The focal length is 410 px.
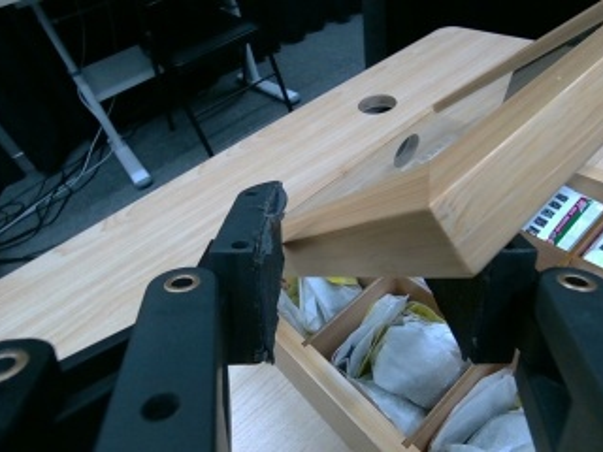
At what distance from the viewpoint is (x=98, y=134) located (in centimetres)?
195.9

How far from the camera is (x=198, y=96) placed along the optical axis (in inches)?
86.75

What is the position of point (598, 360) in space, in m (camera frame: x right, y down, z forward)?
(0.041, 0.019, 0.054)

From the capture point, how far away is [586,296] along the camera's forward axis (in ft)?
0.22

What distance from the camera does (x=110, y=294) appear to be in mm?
375

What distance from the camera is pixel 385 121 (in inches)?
19.18

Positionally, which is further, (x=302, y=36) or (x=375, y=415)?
(x=302, y=36)

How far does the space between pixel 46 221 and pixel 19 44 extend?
2.426 ft

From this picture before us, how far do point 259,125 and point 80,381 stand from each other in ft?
6.11

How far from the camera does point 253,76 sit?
2120 mm

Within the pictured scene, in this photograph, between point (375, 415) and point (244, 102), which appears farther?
point (244, 102)

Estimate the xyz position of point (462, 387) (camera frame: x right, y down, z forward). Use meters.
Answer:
(0.076, 0.076, 0.187)

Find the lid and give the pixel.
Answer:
[530, 142]

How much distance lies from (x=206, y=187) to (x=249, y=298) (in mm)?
398

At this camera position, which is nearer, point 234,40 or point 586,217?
point 586,217

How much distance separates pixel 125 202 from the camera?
1647mm

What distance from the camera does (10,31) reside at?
1679mm

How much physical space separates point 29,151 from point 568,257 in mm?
2160
